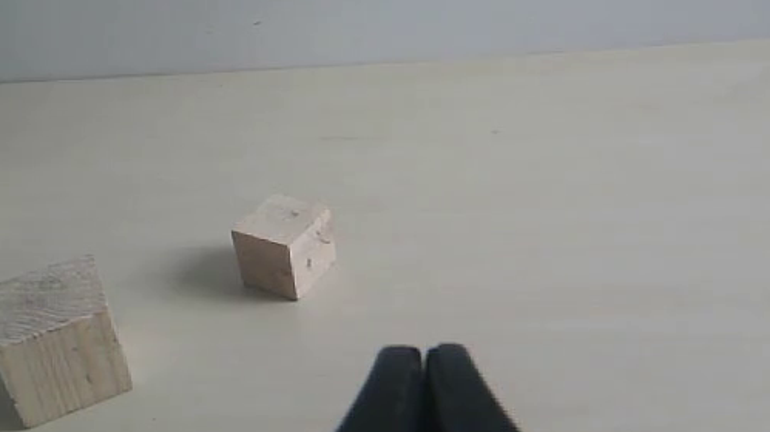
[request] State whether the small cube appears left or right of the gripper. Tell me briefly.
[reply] Left!
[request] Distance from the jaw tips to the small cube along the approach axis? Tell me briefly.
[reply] Approx. 264 mm.
